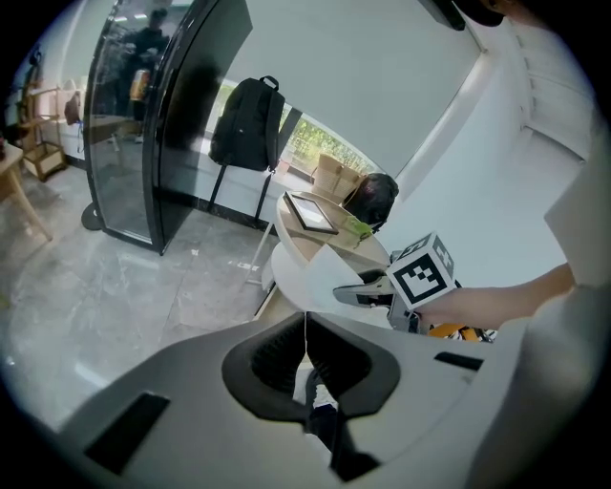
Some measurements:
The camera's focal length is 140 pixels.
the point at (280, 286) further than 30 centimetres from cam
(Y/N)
Y
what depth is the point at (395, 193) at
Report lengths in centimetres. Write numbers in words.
eighty-eight centimetres
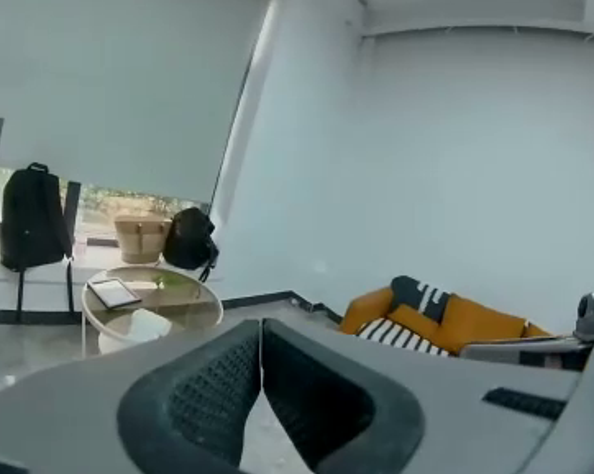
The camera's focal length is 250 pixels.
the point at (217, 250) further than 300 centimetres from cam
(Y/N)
N
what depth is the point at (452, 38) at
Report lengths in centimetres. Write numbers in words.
one hundred sixty-five centimetres
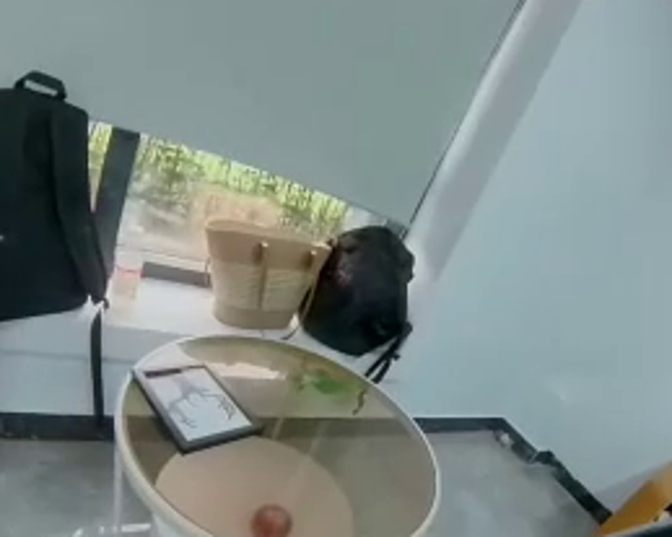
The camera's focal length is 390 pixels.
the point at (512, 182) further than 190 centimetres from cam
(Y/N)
N
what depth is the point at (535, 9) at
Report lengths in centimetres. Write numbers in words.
one hundred twenty-three centimetres
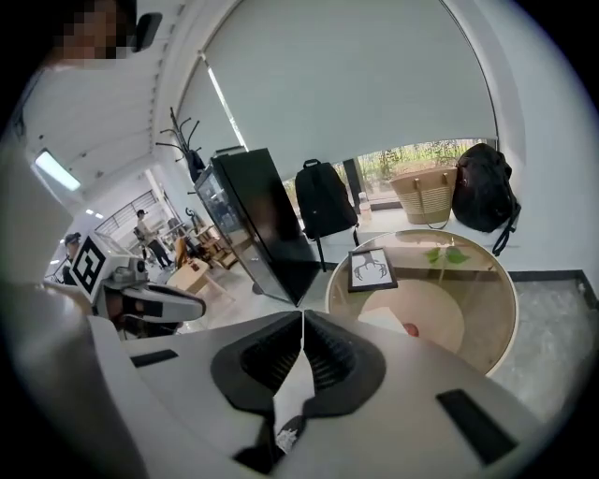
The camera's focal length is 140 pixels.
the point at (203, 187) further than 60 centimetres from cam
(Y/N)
Y
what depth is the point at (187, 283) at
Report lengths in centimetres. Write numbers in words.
one hundred seven centimetres
